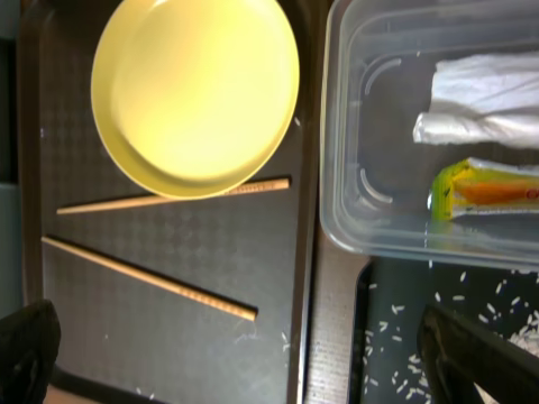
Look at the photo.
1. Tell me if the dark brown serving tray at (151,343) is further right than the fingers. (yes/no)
no
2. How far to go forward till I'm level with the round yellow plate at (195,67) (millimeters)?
254 mm
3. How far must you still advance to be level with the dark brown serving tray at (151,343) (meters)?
0.191 m
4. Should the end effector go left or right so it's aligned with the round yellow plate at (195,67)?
left
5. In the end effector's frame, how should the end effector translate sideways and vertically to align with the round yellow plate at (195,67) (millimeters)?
left by 34 mm, then up by 45 mm
